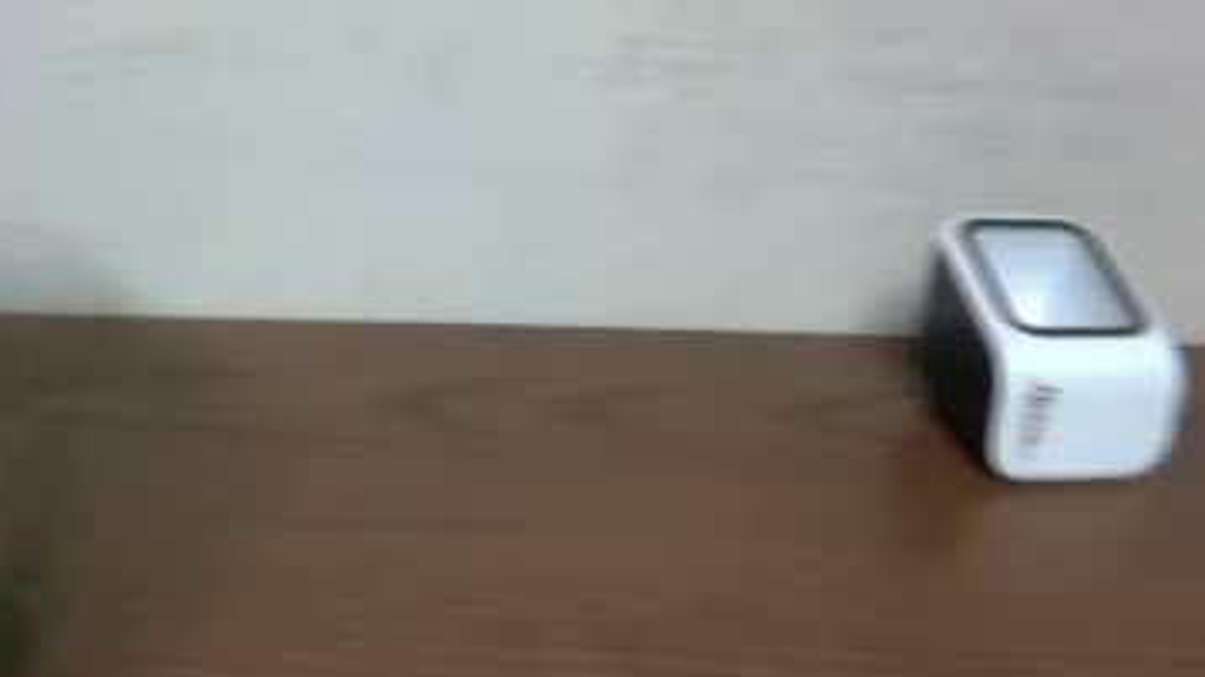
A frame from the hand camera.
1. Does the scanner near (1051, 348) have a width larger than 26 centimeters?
no
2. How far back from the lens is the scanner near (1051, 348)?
45.6 centimeters
